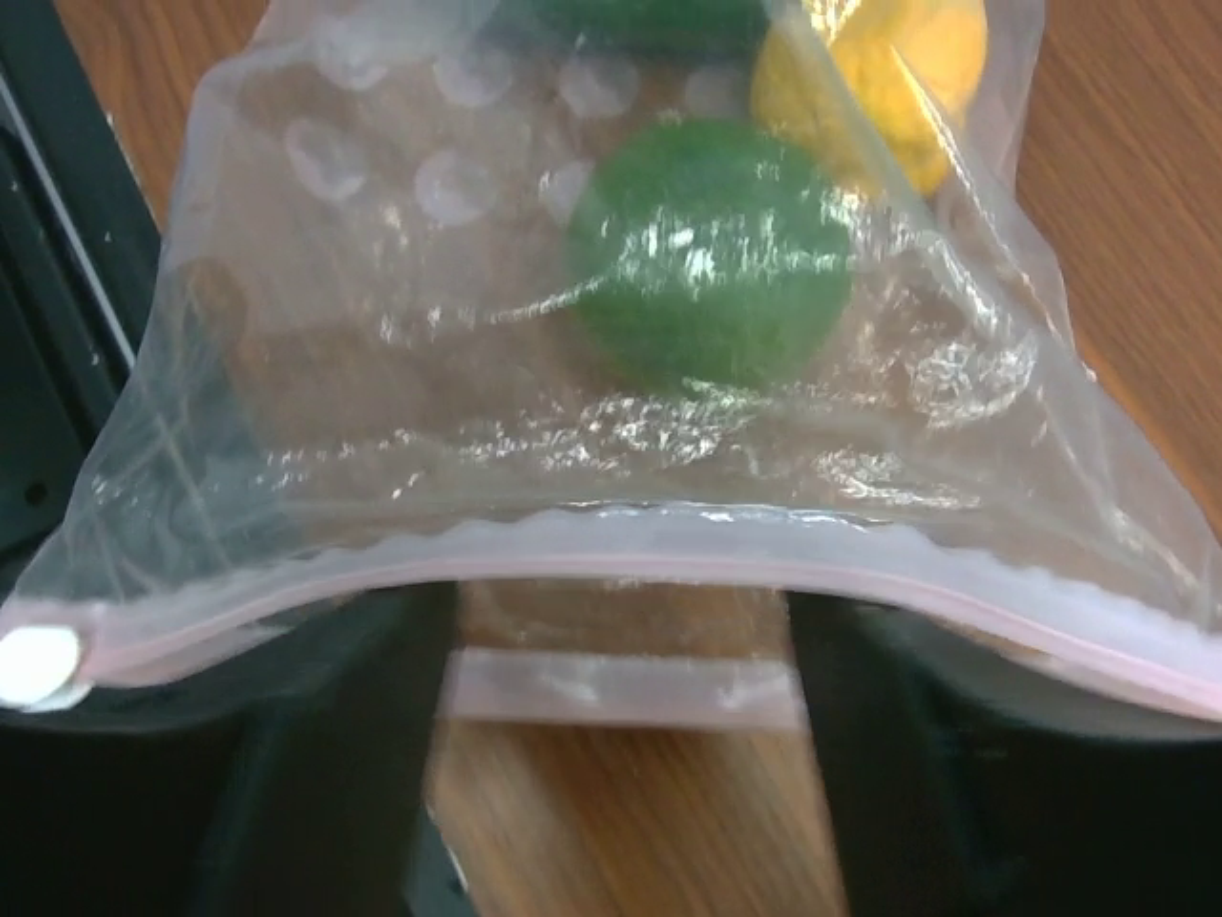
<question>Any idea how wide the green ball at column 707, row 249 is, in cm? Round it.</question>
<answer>7 cm</answer>
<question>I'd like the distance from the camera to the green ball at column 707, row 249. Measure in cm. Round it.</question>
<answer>18 cm</answer>
